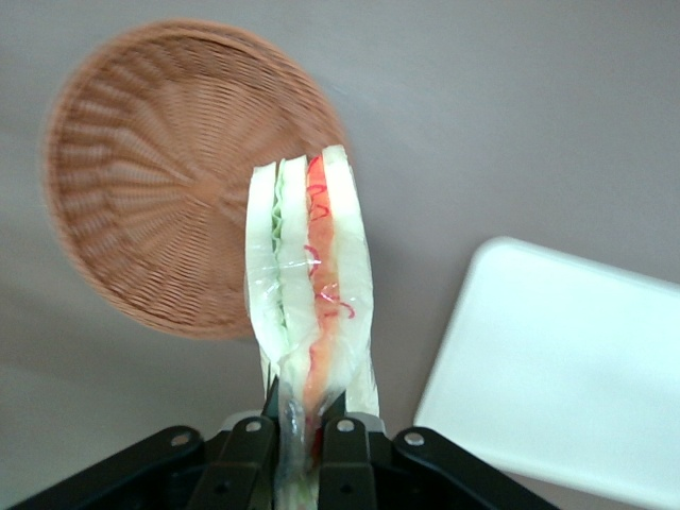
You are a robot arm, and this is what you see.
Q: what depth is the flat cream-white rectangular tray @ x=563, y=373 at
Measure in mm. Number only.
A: 477
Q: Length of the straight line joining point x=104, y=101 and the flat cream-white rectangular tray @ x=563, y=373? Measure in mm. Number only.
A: 566
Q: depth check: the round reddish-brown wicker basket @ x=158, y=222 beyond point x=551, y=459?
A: nope
